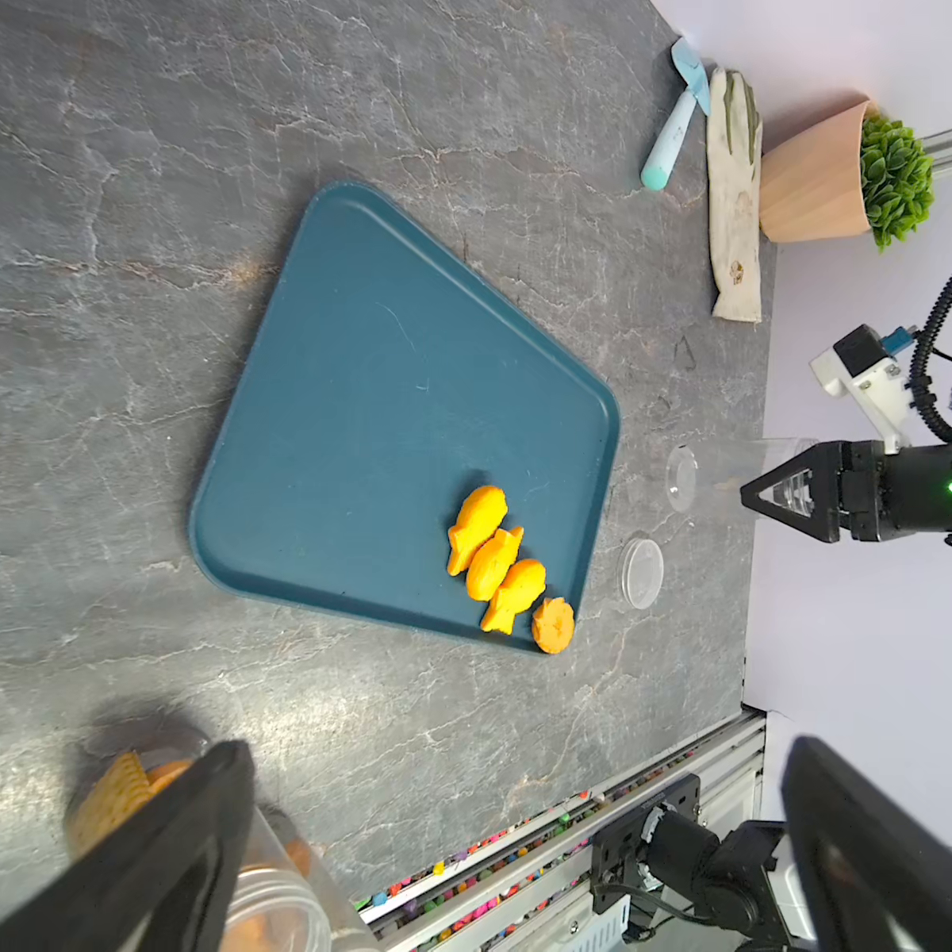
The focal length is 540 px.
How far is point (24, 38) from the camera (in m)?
0.21
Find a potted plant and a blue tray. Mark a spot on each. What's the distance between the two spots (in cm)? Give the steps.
Potted plant: at (850, 176), depth ~ 58.0 cm
Blue tray: at (406, 394), depth ~ 33.3 cm
Difference in the image plane ~ 50.5 cm
Depth difference = 58.0 - 33.3 = 24.7 cm
Distance = sqrt(difference in the image plane**2 + depth difference**2) = sqrt(50.5**2 + 24.7**2) = 56.2 cm
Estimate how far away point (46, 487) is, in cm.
22.0
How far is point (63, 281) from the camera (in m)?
0.22
